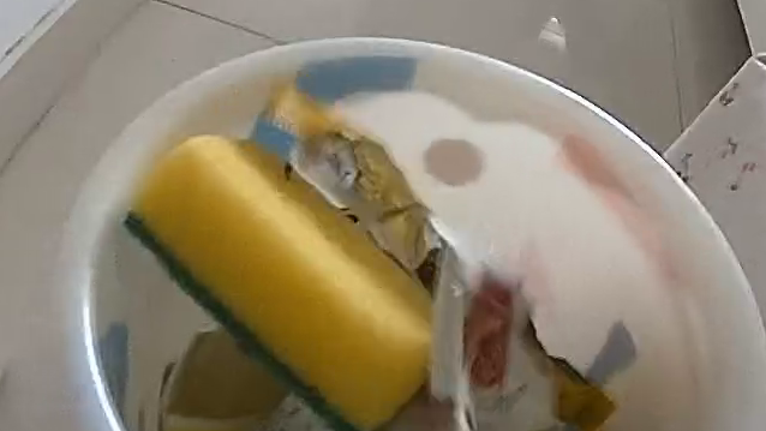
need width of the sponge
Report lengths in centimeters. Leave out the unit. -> 4.1
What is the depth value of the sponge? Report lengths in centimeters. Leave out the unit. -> 17.3
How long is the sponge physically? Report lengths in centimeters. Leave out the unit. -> 8.6
